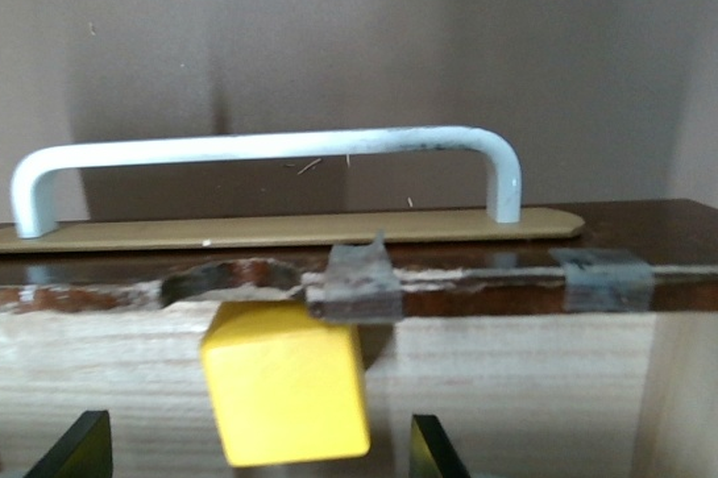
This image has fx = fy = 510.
[INFO] the yellow block sideways distance from gripper: 6 mm right
[INFO] wrist image vertical delta from the gripper axis to the yellow block: 17 mm up
[INFO] the handle distance (gripper tips): 111 mm
